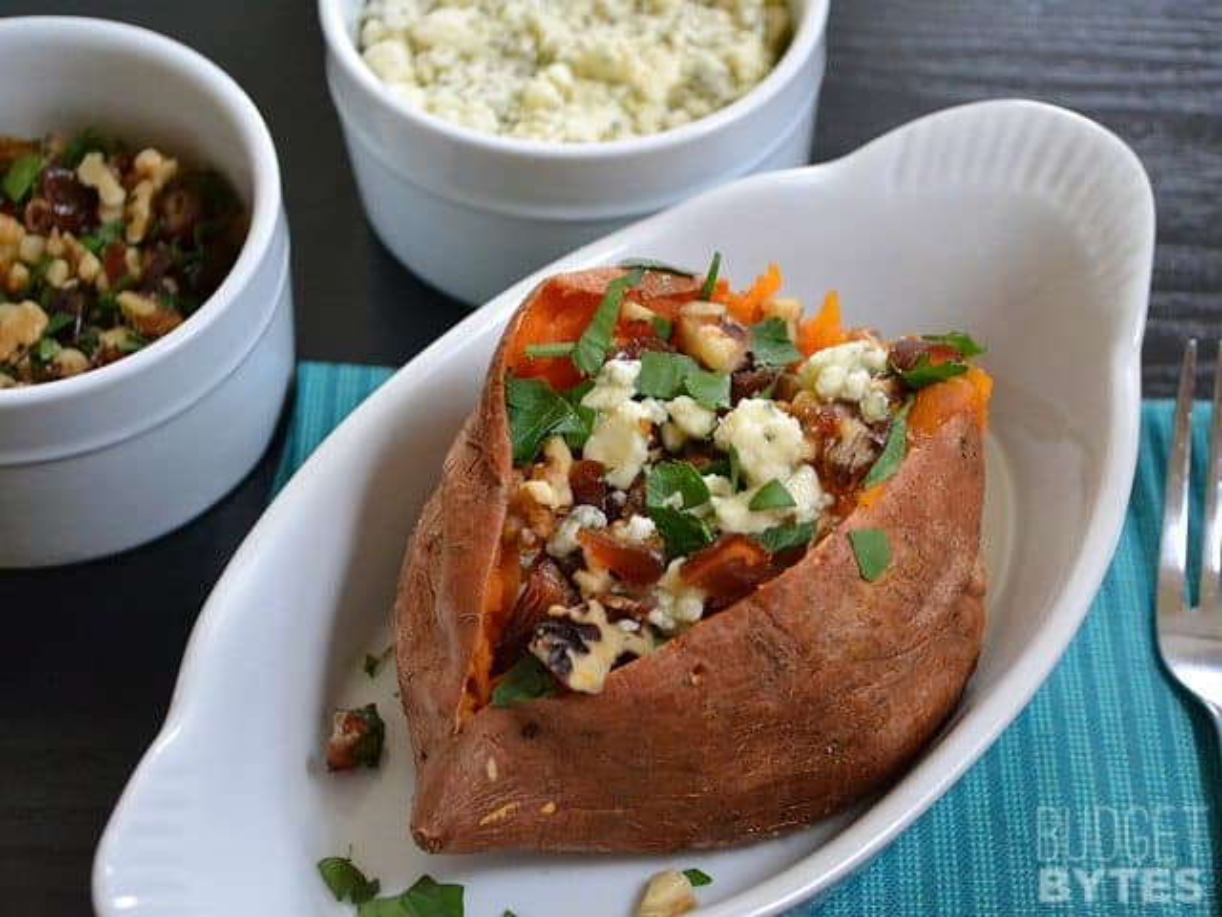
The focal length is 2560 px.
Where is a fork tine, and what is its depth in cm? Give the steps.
Location: (1177, 493)
Endpoints: (1167, 614), (1192, 339)
Apparent size = √((1192 - 1167)² + (614 - 339)²) = 276 px
Real size ≈ 4.7 cm
Depth = focal length × real size / apparent size = 2560 × 4.7 / 276 = 43.6 cm
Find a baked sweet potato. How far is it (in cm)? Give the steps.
Location: (772, 595)
Endpoints: (411, 818), (978, 371)
Apparent size = √((978 - 411)² + (818 - 371)²) = 722 px
Real size ≈ 10.5 cm
Depth = focal length × real size / apparent size = 2560 × 10.5 / 722 = 37.2 cm
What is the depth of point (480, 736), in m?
0.363
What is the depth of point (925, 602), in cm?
38.0
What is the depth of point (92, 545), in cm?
42.9
